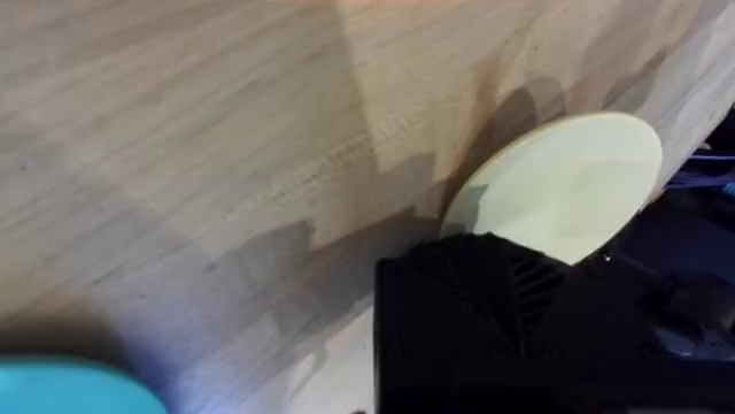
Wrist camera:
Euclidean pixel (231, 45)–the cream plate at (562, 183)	0.16 m.
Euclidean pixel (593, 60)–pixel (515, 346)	0.17 m.
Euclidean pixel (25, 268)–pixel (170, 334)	0.04 m.
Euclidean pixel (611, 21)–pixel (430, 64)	0.14 m.
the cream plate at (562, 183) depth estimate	0.19 m.
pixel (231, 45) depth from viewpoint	0.09 m.
